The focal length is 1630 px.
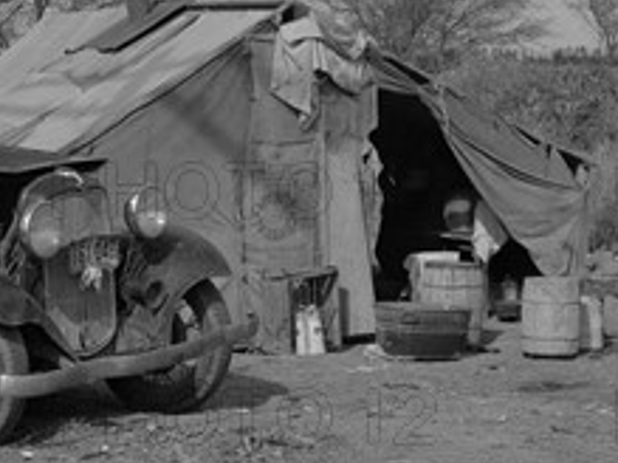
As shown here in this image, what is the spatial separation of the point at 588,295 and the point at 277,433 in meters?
5.12

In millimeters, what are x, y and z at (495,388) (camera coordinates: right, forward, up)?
(1213, 10659, -1019)

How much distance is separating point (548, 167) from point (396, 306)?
113 inches

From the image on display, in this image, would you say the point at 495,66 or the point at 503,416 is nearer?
the point at 503,416

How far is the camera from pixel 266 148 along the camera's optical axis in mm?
12234

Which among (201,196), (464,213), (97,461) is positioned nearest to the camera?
(97,461)

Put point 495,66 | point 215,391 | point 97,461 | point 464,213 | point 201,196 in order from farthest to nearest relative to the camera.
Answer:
point 495,66, point 464,213, point 201,196, point 215,391, point 97,461

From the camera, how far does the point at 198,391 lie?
8.82 metres

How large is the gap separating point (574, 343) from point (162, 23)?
13.6 feet

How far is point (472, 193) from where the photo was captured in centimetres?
1473

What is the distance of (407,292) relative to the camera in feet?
46.4

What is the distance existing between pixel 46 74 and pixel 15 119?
811mm

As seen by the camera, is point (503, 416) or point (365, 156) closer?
point (503, 416)

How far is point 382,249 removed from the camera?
15.3 meters

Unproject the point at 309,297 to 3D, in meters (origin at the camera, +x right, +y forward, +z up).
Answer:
(0.00, 12.21, -0.49)

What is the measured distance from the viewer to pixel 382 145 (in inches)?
599

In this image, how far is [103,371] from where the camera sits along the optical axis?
7.70 meters

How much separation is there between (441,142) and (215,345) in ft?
22.0

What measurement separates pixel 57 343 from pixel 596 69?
2495 centimetres

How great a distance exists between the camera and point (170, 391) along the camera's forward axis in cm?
885

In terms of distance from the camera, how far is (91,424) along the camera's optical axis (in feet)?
27.4

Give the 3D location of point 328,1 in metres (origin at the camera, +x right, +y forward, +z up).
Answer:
(0.42, 34.85, 4.92)

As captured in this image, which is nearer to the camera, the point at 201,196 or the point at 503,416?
the point at 503,416
